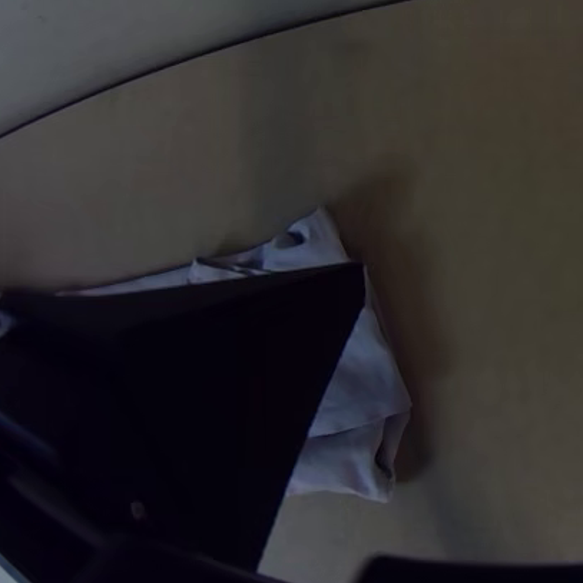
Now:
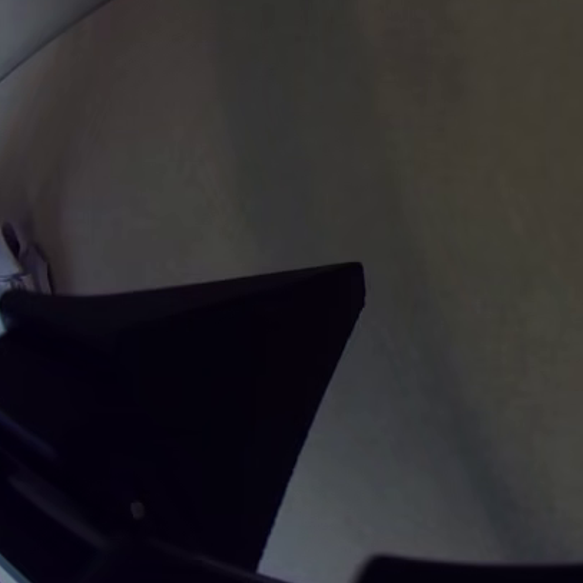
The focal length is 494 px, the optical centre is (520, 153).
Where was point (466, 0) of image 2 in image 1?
[450, 130]
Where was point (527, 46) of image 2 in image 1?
[495, 174]
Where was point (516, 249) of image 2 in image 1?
[472, 332]
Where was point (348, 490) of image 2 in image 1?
[331, 499]
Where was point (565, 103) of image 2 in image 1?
[520, 223]
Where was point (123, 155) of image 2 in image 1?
[161, 216]
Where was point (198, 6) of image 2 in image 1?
[229, 98]
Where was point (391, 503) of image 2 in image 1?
[363, 511]
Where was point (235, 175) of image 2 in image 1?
[259, 250]
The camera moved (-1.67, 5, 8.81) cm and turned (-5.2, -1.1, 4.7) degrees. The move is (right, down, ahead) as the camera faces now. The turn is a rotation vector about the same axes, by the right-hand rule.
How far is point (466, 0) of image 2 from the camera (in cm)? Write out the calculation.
Match in image 1: (450, 130)
Lens distortion: too large to triangulate
Depth by eye: about 31.4 cm
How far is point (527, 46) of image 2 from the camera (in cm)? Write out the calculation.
Match in image 1: (495, 174)
Lens distortion: small
With the camera's turn undone = (495, 174) rotated by (5.2, 1.1, -4.7) degrees = (504, 131)
Parallax in y = 131 - 46 = 85 px
Pixels from centre = 131 - 153 = -22 px
Depth = (focal length * move down - pixels from centre * move ahead) / parallax = (494 * 5 - (-22) * 8.81) / 85 = (2470 - (-193.82)) / 85 = 2663.82 / 85 = 31.3 cm
